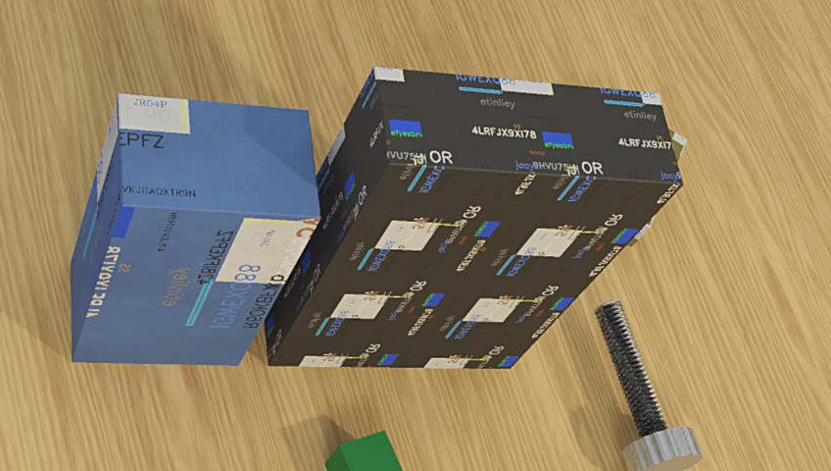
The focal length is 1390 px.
Question: How far does the camera sit from the box at (466,219)? (Unit: mm) Reply in plain English.
Answer: The photo places the box at (466,219) at a depth of 722 mm.

Question: Find the depth of the bolt at (643,402). (Unit: mm) Reply in plain English.
Answer: From the look of it, the bolt at (643,402) is 894 mm from the camera.

Question: Can you measure the bolt at (643,402) to the box at (466,219)? (Unit: mm) Reply in plain English.
Answer: The straight-line distance between the bolt at (643,402) and the box at (466,219) is 239 mm.

Question: Camera-to-pixel (118,264) range? (Unit: mm) Reply in plain English.
Answer: The distance from the camera to pixel (118,264) comes out to 714 mm.

Question: Find the depth of pixel (822,287). (Unit: mm) Reply in plain English.
Answer: The depth of pixel (822,287) is 1040 mm.

Question: Is pixel (93,281) further away from the camera than pixel (611,431)?
Answer: No.

Question: how much farther is pixel (827,41) compared to pixel (172,215)
(Unit: mm) Reply in plain English.
Answer: Pixel (827,41) is farther from the camera than pixel (172,215) by 504 mm.

